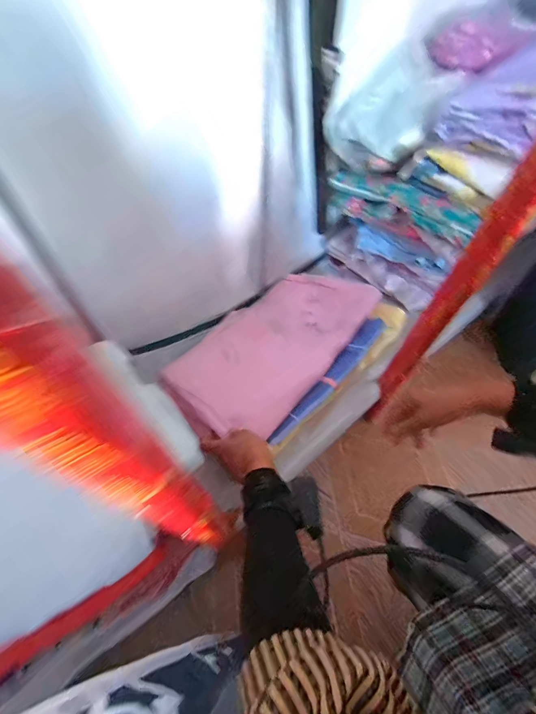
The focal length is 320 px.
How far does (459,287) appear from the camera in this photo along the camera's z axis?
42.6 cm

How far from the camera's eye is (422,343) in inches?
19.81

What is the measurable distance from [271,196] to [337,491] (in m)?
0.644

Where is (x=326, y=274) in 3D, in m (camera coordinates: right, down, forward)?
(0.173, -0.247, 0.964)

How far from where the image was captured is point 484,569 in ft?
1.153

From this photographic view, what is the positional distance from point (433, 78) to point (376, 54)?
512mm

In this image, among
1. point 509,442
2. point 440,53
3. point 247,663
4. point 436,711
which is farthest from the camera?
point 440,53

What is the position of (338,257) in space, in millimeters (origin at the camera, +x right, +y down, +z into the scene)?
(205, -287, 938)

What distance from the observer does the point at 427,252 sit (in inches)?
29.69

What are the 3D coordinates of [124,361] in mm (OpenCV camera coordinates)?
(-216, 7, 487)

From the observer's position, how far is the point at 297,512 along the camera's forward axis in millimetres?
408

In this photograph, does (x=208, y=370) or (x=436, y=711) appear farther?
(x=208, y=370)

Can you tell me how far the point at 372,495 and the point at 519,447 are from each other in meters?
0.348

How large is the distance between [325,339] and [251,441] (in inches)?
11.89

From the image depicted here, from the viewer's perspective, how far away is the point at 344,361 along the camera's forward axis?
68.4 centimetres

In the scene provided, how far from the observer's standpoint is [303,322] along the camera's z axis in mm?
741

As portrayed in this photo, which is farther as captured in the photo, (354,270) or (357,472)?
(354,270)

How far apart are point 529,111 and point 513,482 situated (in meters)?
0.666

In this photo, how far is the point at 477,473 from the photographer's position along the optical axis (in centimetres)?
68.9

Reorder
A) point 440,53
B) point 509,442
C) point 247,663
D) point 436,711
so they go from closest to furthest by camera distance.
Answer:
point 247,663
point 436,711
point 509,442
point 440,53

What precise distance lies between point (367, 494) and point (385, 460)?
89mm

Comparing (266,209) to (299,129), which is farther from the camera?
(266,209)

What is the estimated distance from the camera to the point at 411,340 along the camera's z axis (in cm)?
51.3
